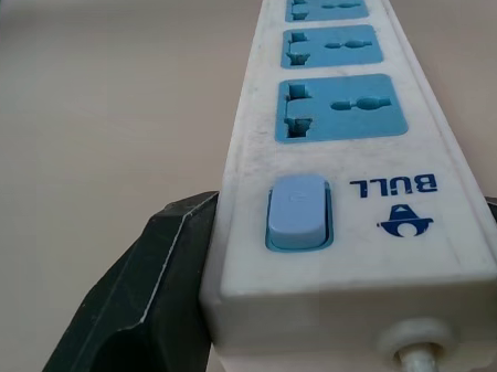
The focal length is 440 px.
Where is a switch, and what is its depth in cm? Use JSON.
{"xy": [298, 215], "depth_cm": 8.0}
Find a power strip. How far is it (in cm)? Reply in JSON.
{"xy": [359, 250], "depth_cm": 7.7}
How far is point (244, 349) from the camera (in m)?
0.074
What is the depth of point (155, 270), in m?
0.064
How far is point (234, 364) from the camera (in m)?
0.076
